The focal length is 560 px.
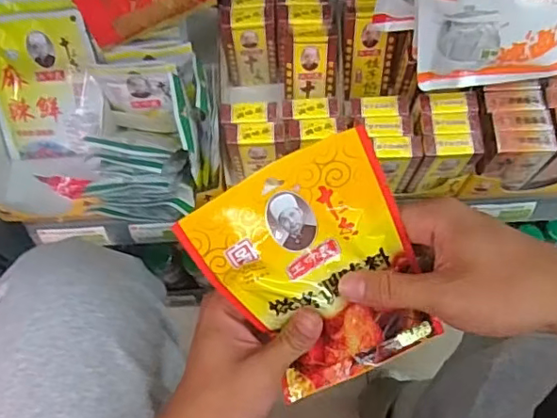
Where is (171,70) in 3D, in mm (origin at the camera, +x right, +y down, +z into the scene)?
(-110, -142, 581)

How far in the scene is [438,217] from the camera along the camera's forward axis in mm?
329

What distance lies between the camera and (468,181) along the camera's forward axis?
2.089 feet

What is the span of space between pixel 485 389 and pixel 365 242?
0.244 metres

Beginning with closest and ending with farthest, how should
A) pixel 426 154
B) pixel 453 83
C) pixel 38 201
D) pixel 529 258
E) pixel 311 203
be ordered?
pixel 529 258 < pixel 311 203 < pixel 453 83 < pixel 426 154 < pixel 38 201

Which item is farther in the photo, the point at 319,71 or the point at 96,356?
the point at 319,71

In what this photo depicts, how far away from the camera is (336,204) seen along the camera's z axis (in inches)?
13.04

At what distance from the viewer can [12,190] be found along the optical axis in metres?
0.705

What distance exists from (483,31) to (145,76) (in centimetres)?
33.8

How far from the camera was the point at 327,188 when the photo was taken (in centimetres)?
32.6

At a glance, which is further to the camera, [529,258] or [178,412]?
[178,412]

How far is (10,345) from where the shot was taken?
39.9cm

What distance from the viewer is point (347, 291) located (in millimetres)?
332

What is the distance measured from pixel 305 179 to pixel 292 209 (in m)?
0.020

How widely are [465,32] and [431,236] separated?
0.222 metres

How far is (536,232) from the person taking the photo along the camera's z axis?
0.778 meters

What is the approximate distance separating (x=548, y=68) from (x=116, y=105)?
448mm

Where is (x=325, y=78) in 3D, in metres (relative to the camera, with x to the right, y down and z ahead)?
(0.054, -0.150, 0.655)

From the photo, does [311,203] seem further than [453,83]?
No

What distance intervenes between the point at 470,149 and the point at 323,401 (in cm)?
57.2

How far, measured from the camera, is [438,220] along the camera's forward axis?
328mm

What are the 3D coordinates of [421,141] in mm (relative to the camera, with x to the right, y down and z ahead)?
(144, -68, 571)

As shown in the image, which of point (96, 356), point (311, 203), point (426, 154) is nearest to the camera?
point (311, 203)
